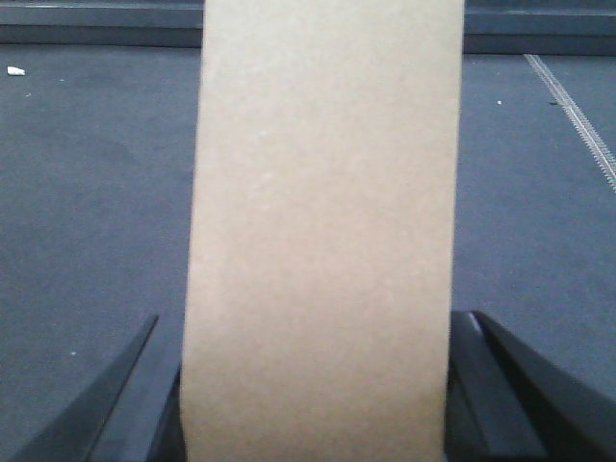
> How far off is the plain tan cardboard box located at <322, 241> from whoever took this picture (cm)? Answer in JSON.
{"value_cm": 8.5}
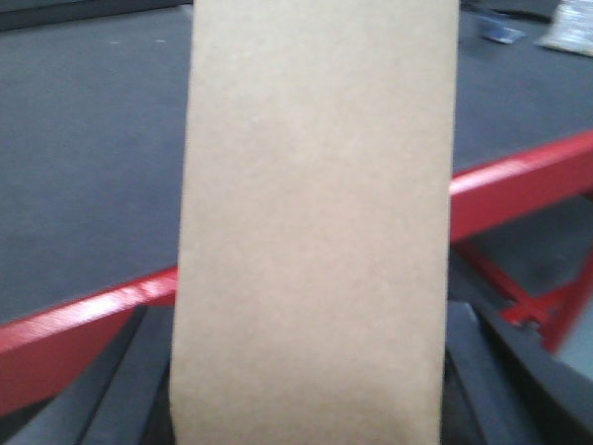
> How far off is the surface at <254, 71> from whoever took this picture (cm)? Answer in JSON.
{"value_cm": 8.4}
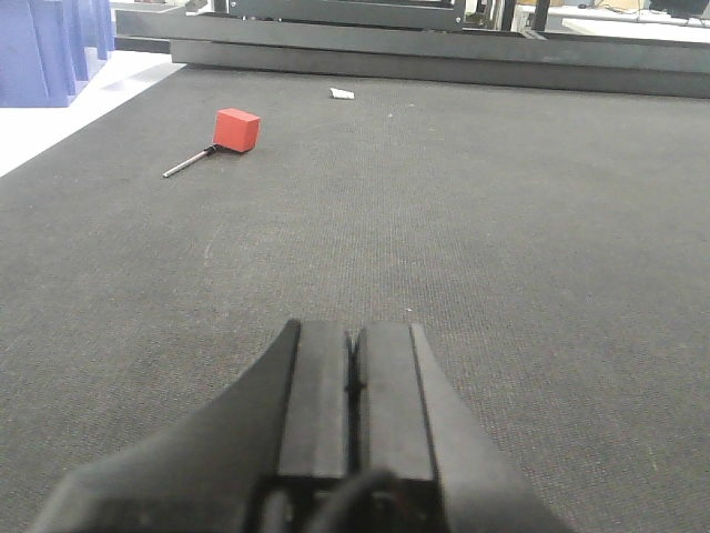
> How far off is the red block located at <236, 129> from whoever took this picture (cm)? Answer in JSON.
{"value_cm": 57.7}
